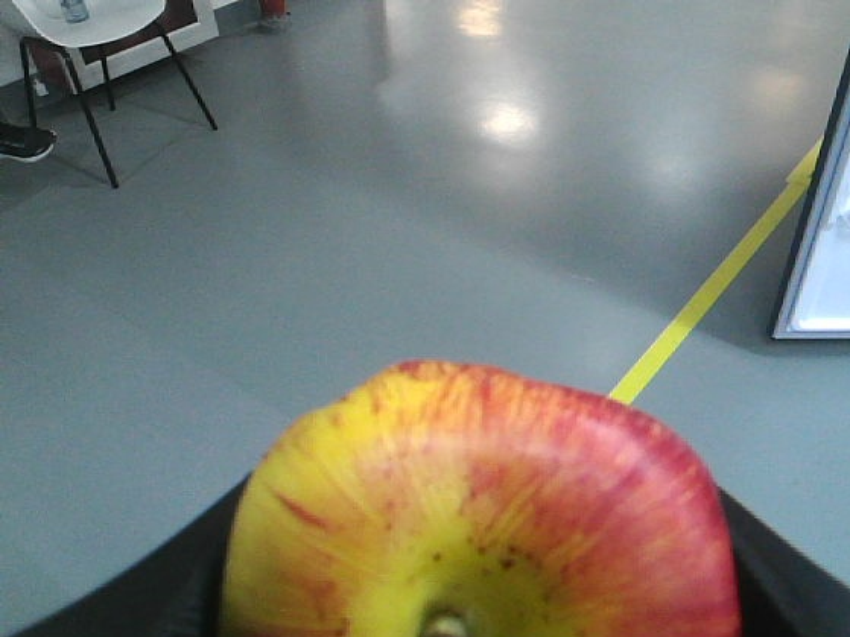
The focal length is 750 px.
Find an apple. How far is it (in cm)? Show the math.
Position in the image: (475, 546)
Opposite edges: (230, 545), (730, 545)
Size in pixels = 730 - 230 = 500 px
Real size ≈ 5.9 cm
Depth = focal length · real size / size in pixels = 750 · 5.9 / 500 = 8.8 cm
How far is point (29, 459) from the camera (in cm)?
165.1
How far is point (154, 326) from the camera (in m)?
1.977
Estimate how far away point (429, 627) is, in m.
0.089
